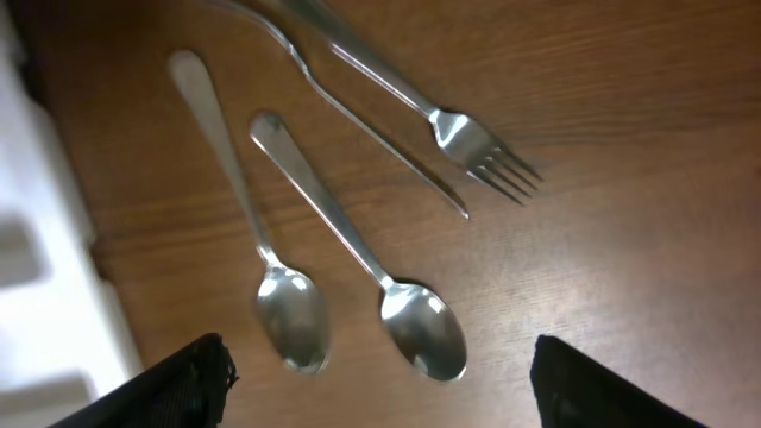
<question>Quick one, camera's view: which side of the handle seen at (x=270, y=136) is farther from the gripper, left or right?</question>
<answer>Left</answer>
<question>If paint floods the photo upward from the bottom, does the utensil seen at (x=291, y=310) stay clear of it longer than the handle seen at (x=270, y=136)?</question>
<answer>No</answer>
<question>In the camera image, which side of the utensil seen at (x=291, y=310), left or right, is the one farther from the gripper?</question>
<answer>Left</answer>
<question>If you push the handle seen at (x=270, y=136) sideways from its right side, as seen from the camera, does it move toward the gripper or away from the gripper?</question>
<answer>Away from the gripper</answer>
